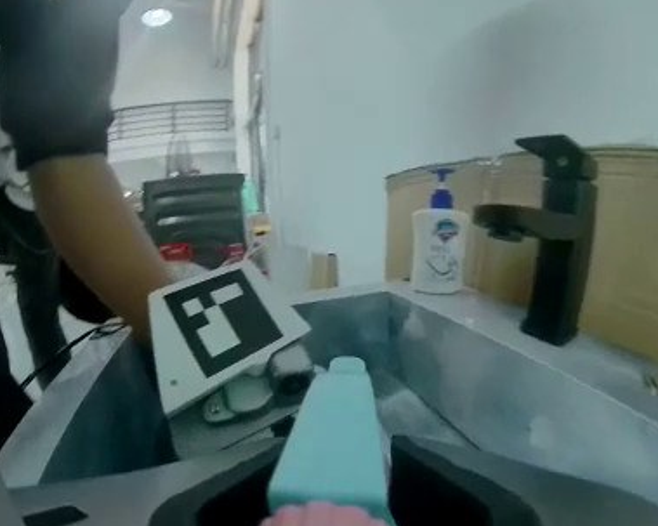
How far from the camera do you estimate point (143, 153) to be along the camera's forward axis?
4257 millimetres

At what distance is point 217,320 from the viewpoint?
13.6 centimetres

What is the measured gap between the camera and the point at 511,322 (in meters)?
0.24

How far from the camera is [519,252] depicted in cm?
30.4

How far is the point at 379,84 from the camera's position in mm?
617

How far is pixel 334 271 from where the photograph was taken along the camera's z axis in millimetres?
1001

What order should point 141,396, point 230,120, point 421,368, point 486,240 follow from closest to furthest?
point 141,396, point 421,368, point 486,240, point 230,120

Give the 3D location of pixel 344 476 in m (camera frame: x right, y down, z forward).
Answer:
(0.004, 0.065, 0.064)

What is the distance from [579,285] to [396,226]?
43.5cm

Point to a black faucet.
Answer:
(556, 243)

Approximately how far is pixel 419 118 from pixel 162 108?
18.476ft

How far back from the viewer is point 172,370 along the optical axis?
0.379ft

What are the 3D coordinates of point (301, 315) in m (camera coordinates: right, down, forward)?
(-0.037, 0.068, 0.340)

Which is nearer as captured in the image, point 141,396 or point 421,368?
point 141,396

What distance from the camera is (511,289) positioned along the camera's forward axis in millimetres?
313

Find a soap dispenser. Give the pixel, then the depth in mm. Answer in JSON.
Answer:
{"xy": [436, 250], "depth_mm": 337}

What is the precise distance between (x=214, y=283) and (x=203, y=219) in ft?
3.86

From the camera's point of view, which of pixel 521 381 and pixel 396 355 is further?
pixel 396 355

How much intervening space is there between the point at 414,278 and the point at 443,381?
150mm
